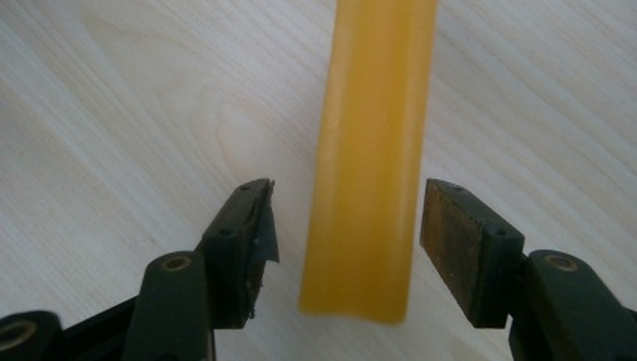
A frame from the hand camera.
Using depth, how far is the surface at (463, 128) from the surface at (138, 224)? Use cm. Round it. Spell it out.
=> seventeen centimetres
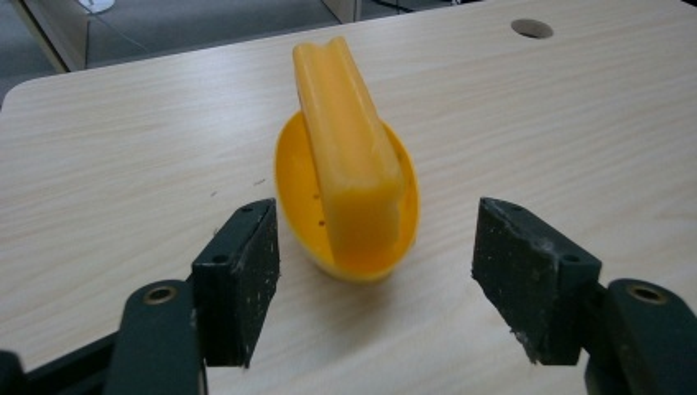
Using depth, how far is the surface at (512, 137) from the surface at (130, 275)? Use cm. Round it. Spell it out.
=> thirty-one centimetres
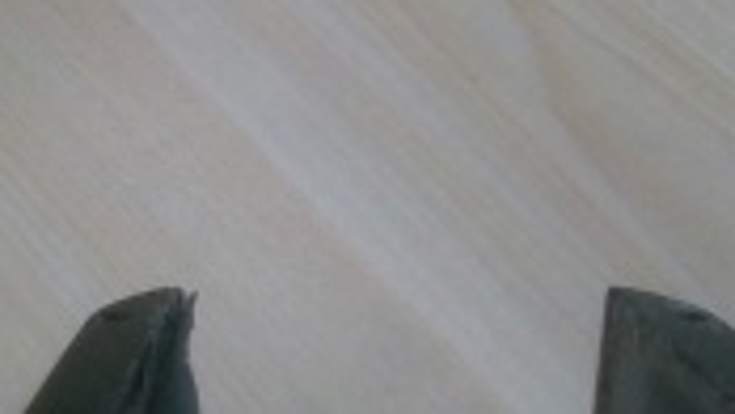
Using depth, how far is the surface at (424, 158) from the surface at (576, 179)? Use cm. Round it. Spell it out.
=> three centimetres
